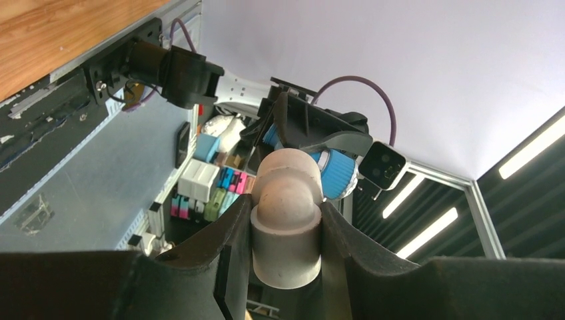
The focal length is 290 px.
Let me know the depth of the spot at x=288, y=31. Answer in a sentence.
The z-distance from the camera to the spot at x=288, y=31 is 705 millimetres.

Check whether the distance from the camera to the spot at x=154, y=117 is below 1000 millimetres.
Yes.

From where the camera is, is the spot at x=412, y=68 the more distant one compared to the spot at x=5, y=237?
Yes.

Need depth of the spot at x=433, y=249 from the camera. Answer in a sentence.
Looking through the camera, the spot at x=433, y=249 is about 2730 millimetres away.

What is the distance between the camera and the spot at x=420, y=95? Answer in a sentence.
Along the camera's viewing axis, the spot at x=420, y=95 is 750 millimetres out.

